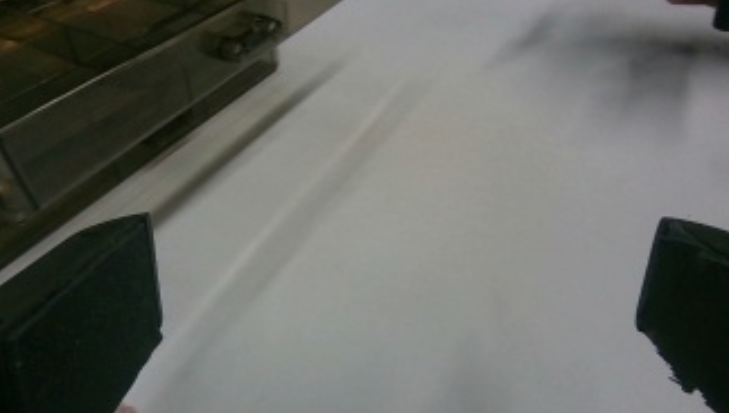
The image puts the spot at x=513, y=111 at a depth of 33.1cm.
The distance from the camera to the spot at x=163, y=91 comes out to 18.3cm.
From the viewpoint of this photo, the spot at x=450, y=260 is 23.3cm away.
